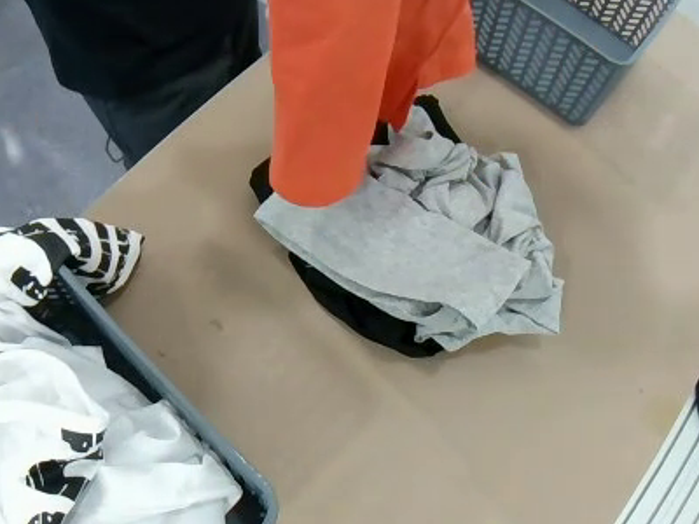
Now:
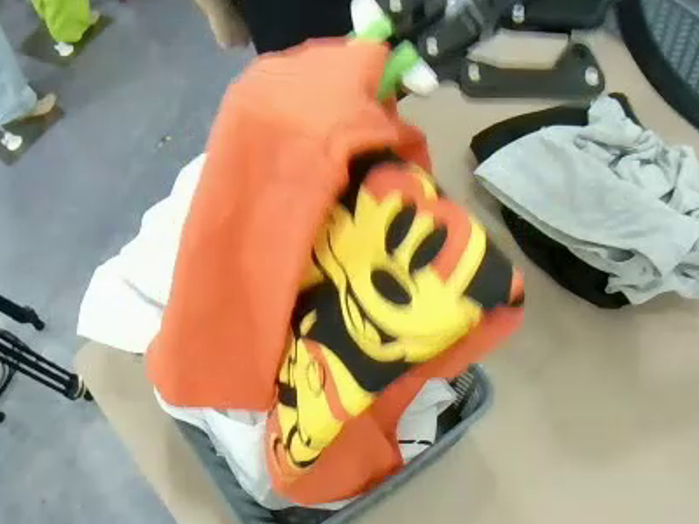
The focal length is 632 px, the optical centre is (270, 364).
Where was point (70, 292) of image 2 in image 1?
out of view
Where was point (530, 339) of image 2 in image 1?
[331, 404]
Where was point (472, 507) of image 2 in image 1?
out of view
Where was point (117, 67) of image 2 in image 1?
out of view
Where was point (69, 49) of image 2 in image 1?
out of view
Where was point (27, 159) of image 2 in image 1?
out of view
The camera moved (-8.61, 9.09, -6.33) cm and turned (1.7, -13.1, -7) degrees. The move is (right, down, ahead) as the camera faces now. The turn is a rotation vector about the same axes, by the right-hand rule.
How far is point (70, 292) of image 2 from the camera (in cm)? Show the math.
Same point in image 1: out of view, so can't triangulate
Estimated depth ~ 180.1 cm
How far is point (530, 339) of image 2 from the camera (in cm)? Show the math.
Same point in image 1: (331, 404)
Lens distortion: too large to triangulate
Estimated depth ~ 59.3 cm
